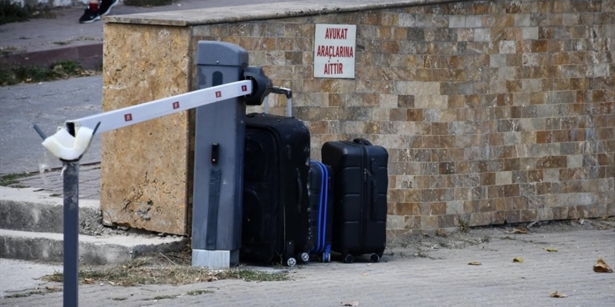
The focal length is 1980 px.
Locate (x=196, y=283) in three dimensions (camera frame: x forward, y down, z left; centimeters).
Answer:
(1263, 83, 71)

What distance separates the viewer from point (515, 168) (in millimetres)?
17875

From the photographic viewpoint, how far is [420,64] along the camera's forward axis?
1686 cm

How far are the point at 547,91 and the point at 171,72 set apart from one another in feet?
15.6

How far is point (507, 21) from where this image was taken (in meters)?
17.6

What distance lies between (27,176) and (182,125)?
140 inches

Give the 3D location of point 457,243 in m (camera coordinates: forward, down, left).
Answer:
(16.81, 0.77, -1.27)

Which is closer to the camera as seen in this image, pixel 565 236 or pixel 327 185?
pixel 327 185

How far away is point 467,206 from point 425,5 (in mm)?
1854

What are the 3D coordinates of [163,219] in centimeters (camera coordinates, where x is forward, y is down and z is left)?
(1467, 49, 106)

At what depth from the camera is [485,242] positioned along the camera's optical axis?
17.0m

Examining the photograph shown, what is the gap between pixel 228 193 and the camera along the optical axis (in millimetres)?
13523

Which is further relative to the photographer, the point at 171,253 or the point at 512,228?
the point at 512,228

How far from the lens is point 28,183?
16969 mm

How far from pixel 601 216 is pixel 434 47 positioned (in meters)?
2.99

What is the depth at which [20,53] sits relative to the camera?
2761 cm

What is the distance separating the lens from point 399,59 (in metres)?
16.7

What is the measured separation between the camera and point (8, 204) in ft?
51.3

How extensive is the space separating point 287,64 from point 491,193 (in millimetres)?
2835

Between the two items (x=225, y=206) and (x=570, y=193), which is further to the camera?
(x=570, y=193)

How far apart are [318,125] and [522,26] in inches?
103
